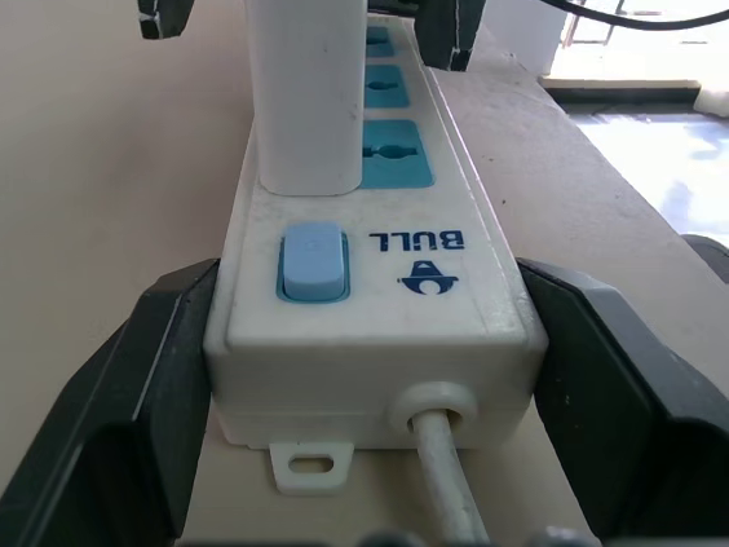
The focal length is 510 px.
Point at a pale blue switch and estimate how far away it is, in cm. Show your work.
Position in the image: (313, 265)
Edge pixels: (282, 262), (344, 262)
Span in pixels = 344 - 282 = 62 px
Actual span ≈ 1.1 cm
Depth = focal length * actual span / span in pixels = 510 * 1.1 / 62 = 9.0 cm
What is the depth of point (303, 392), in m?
0.087
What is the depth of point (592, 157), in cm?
19.7
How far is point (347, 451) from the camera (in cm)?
9.7
